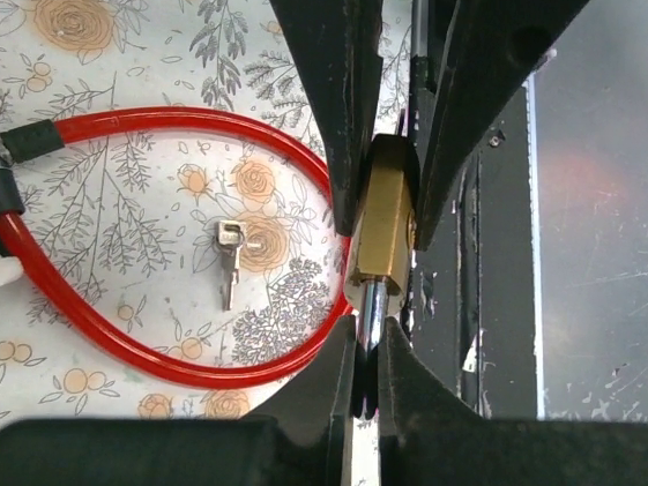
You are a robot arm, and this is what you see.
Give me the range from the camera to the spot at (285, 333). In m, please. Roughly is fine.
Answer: around 0.32m
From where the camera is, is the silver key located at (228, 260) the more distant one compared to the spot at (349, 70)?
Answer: yes
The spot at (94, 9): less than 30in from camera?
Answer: yes
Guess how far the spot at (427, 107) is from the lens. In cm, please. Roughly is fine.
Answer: around 41cm
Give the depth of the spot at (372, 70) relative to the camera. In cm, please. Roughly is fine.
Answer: around 12cm
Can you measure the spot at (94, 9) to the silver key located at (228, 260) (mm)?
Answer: around 176mm
